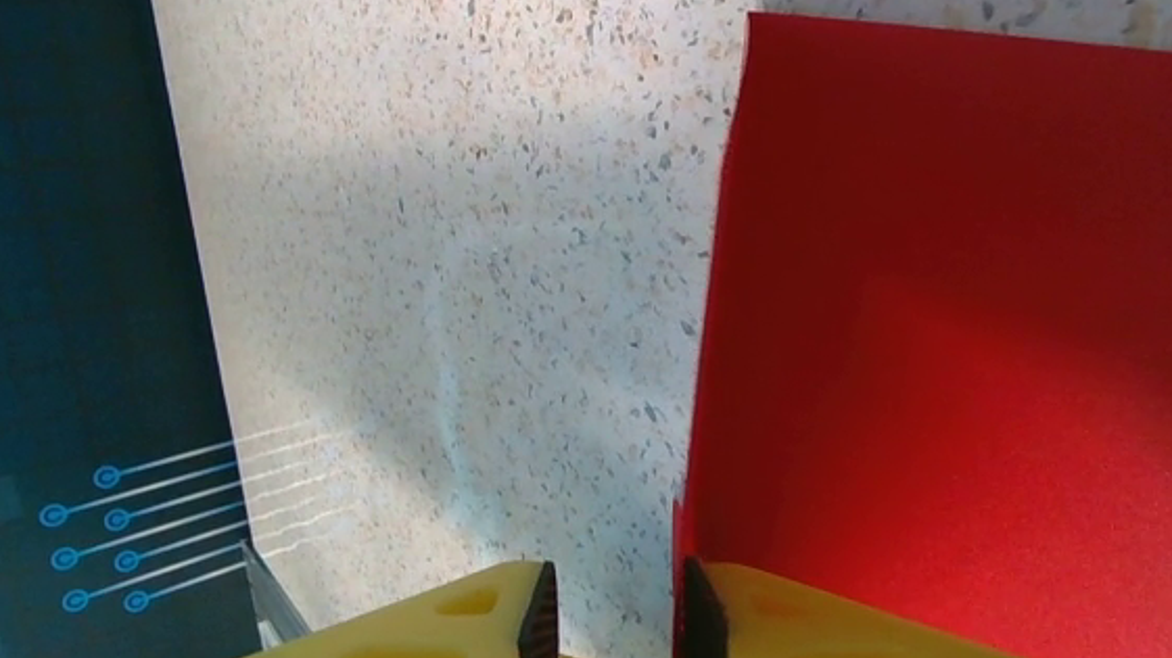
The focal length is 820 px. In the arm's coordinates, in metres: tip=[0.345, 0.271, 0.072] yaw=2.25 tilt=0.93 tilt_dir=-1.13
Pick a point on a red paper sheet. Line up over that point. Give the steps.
Red paper sheet: at (985, 414)
Going straight down, the gripper lands at: (920, 454)
Offset right in the picture: about 0.009 m
Offset up in the picture: about 0.009 m
Picture right, in the arm's axes = (cos(yaw), sin(yaw)) = (cos(2.25), sin(2.25)) = (-0.628, 0.778)
Picture up, in the arm's axes = (-sin(yaw), cos(yaw)) = (-0.778, -0.628)
Move = offset right * picture right + offset up * picture up = 0.009 * (-0.628, 0.778) + 0.009 * (-0.778, -0.628) = (-0.013, 0.001) m
New position = tip + move = (0.345, 0.271) + (-0.013, 0.001) = (0.332, 0.272) m
Length of the move = sqrt((-0.013)^2 + 0.001^2) = 0.013 m
Already lined up (within 0.02 m)? 0.013 < 0.02, so yes
